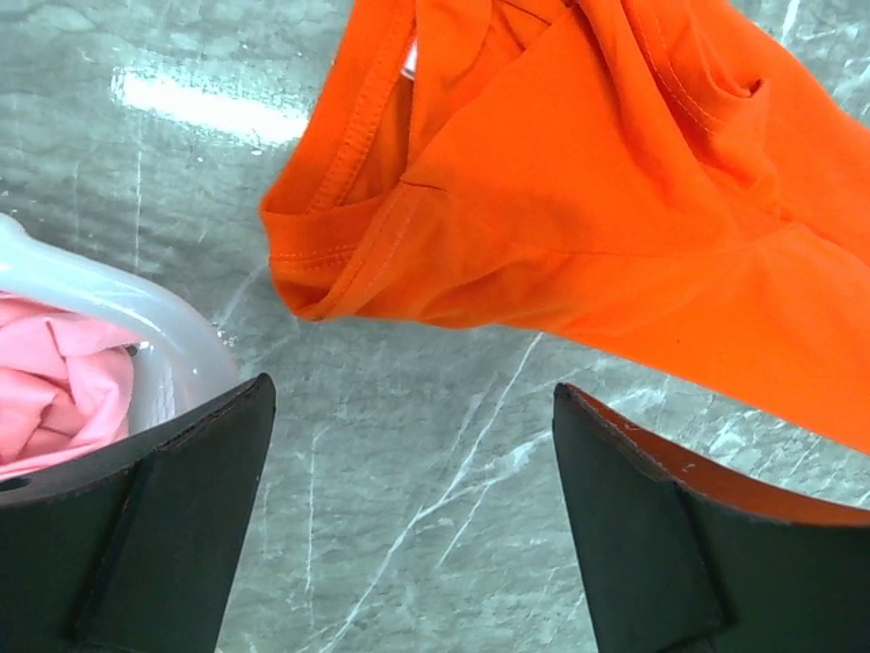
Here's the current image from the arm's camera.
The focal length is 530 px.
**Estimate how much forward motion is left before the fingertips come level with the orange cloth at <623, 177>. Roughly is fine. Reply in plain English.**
The orange cloth at <623, 177> lies ahead of the gripper tips, along the gripper axis, by 0.13 metres.

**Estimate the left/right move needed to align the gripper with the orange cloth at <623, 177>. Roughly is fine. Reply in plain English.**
To be in line with the orange cloth at <623, 177>, the fingertips should slide 0.09 metres right.

